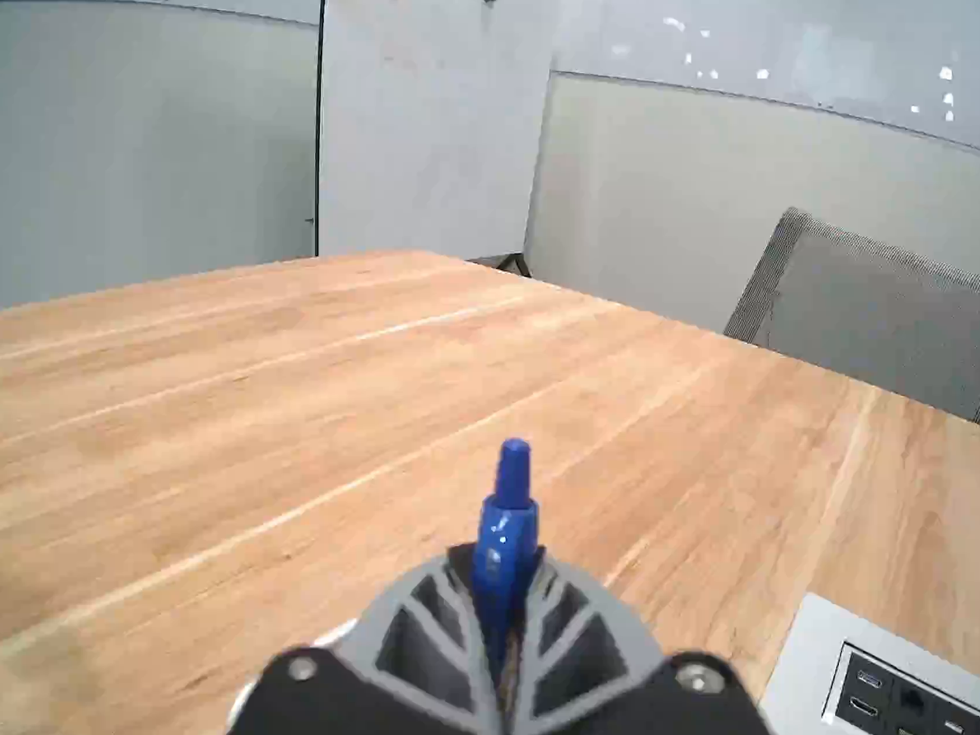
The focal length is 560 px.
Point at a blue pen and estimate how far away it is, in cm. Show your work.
Pixel: (507, 519)
Endpoints: (474, 553), (535, 563)
Size in the image = sqrt((535 - 474)^2 + (563 - 553)^2) = 62 px
Physical size ≈ 1.3 cm
Distance = focal length * physical size / size in the image = 560 * 1.3 / 62 = 11.7 cm
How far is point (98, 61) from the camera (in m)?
1.395
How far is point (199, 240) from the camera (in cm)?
185.5
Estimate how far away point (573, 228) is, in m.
2.777
